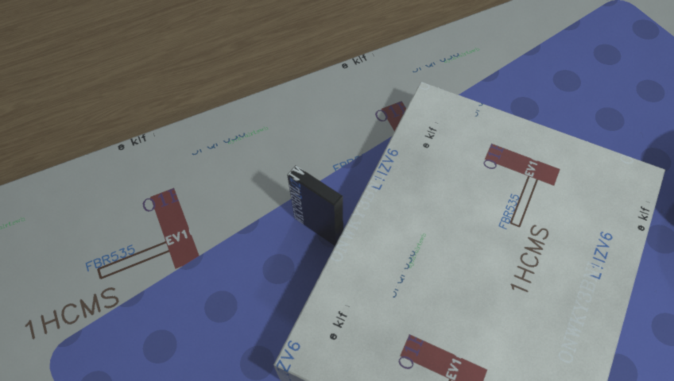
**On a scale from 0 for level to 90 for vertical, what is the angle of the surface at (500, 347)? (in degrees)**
0

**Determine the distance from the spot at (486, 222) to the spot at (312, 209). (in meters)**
0.104

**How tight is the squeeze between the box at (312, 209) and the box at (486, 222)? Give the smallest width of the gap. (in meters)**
0.005

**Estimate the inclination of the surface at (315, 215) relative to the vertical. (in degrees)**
0

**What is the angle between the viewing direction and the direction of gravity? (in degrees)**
28

